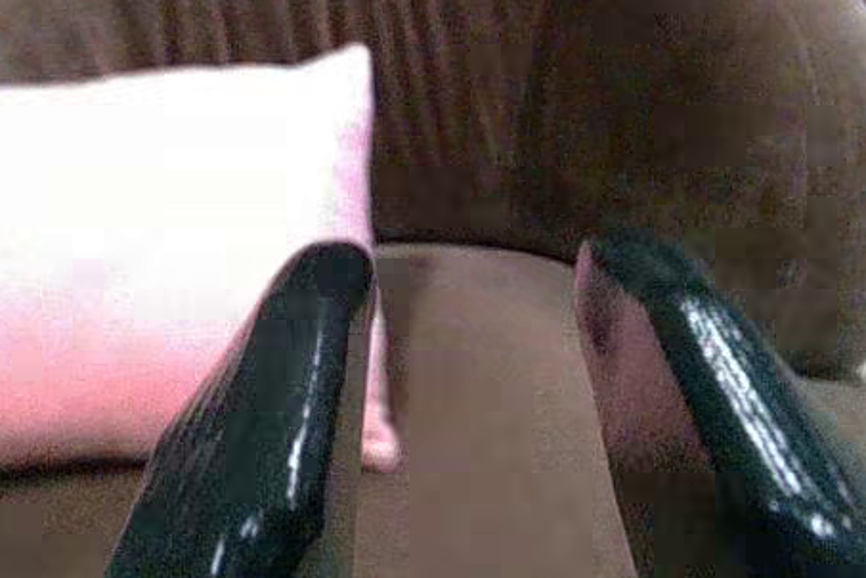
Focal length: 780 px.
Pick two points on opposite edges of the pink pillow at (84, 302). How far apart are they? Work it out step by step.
True size ≈ 24.0 cm
Opposite edges: (77, 83), (90, 456)
Apparent size = √((90 - 77)² + (456 - 83)²) = 373 px
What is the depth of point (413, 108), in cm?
72.4
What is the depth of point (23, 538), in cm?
45.0
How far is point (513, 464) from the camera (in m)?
0.474
